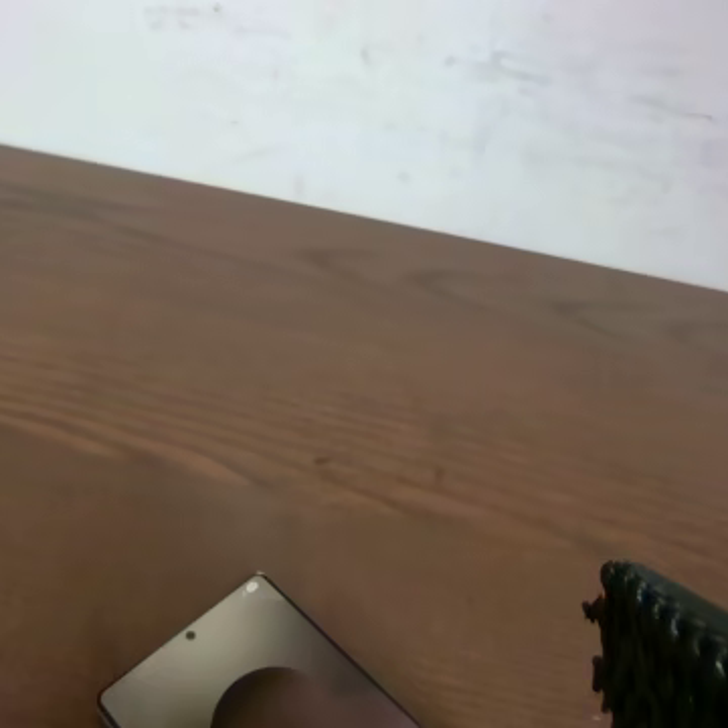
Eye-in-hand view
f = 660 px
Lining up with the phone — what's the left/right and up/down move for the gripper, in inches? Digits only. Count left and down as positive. [0.6, 5.0]
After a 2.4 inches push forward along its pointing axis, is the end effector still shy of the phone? yes
